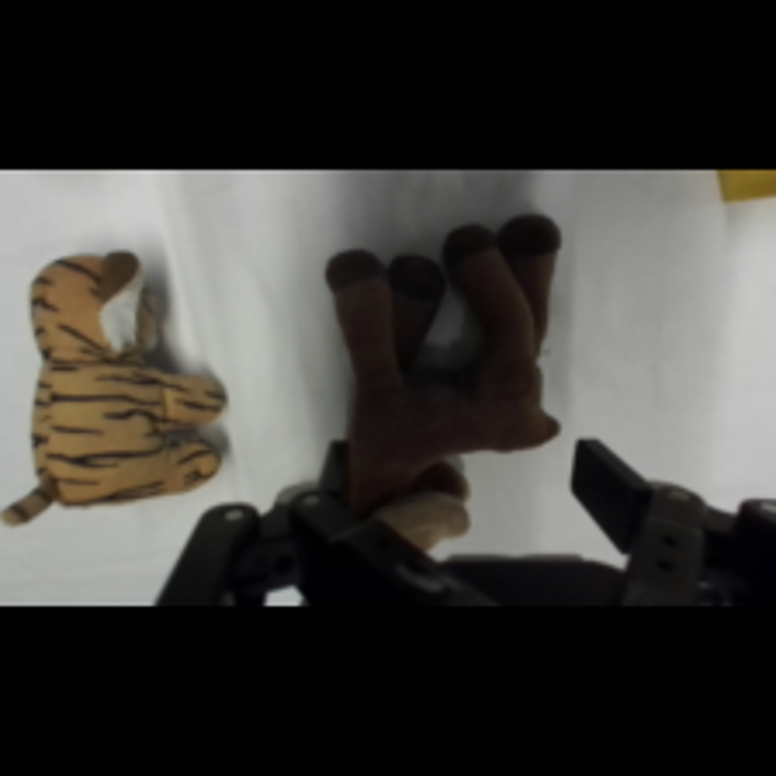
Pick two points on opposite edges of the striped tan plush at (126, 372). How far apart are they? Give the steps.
Real size ≈ 12.2 cm
Edges: (111, 502), (140, 264)
Size in the image = sqrt((140 - 111)^2 + (502 - 264)^2) = 240 px
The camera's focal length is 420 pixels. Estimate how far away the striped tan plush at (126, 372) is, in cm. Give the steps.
Distance = focal length * real size / size in the image = 420 * 12.2 / 240 = 21.4 cm
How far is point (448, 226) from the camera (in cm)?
23.3
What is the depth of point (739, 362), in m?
0.253
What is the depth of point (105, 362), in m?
0.207
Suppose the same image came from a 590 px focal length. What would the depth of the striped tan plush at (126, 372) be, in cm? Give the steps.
Distance = focal length * real size / size in the image = 590 * 12.2 / 240 = 30.0 cm
